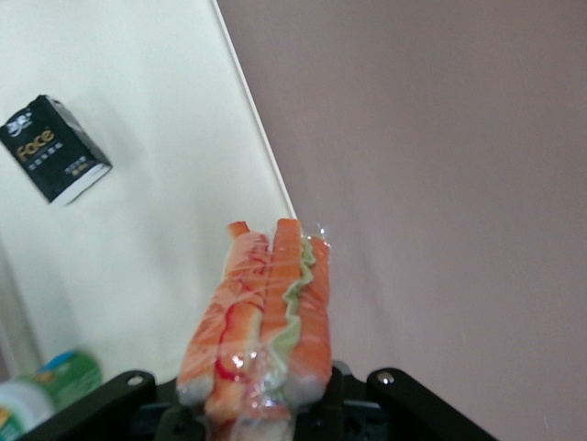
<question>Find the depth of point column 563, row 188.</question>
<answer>31.6 cm.</answer>
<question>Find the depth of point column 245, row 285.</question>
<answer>11.9 cm.</answer>
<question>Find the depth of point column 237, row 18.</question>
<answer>31.6 cm.</answer>
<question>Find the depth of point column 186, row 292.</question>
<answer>30.7 cm.</answer>
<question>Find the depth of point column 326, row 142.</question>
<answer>31.4 cm.</answer>
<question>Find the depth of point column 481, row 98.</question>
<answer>31.7 cm.</answer>
